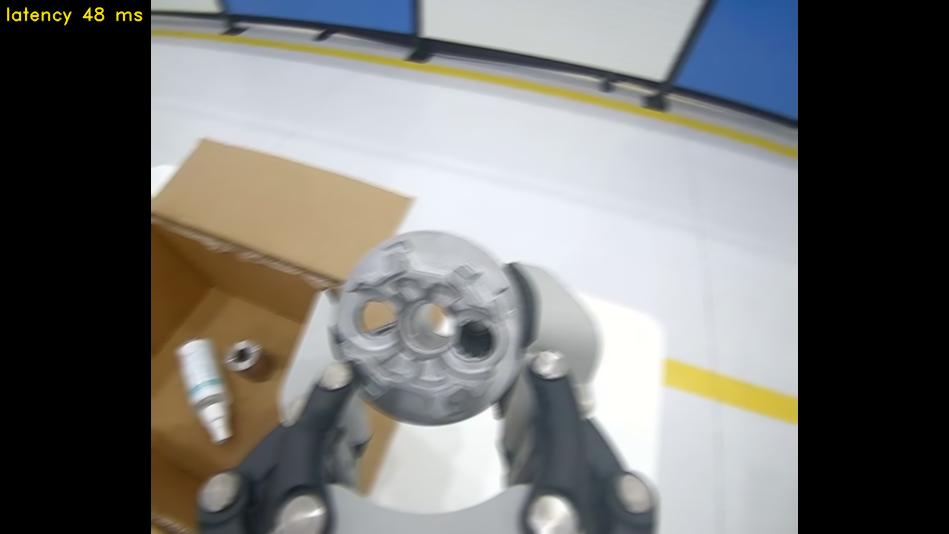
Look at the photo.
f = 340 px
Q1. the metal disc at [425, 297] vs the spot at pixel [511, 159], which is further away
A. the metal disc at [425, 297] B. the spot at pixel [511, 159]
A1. B

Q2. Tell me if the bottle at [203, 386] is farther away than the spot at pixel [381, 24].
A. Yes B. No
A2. B

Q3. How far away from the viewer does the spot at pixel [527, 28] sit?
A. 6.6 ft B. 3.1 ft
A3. A

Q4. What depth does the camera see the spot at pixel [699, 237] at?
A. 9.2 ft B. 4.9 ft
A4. B

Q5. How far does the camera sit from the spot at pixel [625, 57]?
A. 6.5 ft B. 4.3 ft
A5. A

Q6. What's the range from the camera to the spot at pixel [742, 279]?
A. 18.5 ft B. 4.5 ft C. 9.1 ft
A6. B

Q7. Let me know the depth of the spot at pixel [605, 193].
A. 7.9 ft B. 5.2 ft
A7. B

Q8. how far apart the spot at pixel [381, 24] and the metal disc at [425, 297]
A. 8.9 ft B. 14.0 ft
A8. A

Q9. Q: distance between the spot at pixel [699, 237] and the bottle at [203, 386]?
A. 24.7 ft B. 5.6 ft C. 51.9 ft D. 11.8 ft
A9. B

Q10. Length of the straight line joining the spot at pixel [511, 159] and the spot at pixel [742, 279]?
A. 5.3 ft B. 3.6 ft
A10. B

